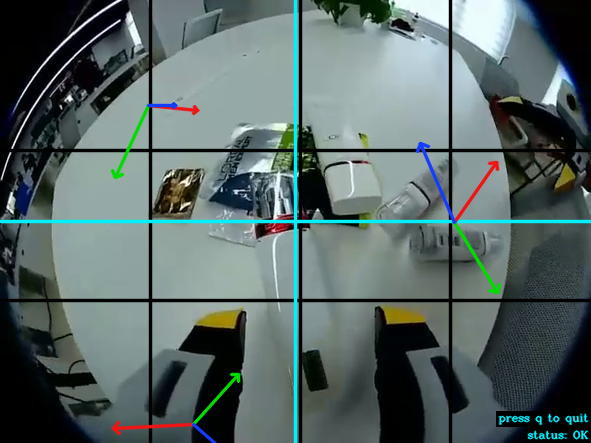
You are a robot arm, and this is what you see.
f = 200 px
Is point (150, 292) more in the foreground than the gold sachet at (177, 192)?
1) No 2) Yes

2) Yes

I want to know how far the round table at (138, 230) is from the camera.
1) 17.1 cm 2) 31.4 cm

1) 17.1 cm

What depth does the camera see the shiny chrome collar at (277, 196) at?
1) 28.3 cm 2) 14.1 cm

2) 14.1 cm

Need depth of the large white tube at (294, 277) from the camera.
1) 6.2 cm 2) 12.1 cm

2) 12.1 cm

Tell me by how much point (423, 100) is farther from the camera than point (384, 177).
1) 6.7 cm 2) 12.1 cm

1) 6.7 cm

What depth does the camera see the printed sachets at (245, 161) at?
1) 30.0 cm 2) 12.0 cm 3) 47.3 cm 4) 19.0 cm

4) 19.0 cm

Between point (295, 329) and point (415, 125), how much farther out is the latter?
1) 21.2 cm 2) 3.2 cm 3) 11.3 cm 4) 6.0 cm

3) 11.3 cm

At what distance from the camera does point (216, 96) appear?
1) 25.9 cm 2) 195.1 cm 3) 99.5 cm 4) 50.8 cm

1) 25.9 cm

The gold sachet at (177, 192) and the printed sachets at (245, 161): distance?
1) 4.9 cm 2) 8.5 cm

2) 8.5 cm

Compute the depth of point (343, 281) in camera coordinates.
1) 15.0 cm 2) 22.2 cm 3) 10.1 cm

1) 15.0 cm

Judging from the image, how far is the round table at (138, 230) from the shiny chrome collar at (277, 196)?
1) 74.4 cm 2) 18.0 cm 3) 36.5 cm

2) 18.0 cm

